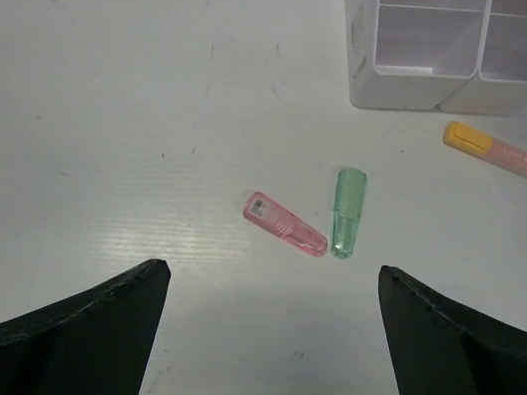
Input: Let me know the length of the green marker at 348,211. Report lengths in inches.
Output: approx. 3.3in
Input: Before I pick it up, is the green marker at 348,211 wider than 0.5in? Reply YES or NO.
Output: YES
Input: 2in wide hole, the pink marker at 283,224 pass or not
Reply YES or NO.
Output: YES
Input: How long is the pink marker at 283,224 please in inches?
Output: approx. 3.4in
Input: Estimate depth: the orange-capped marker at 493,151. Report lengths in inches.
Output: approx. 15.5in
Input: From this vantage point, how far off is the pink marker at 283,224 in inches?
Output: approx. 14.0in
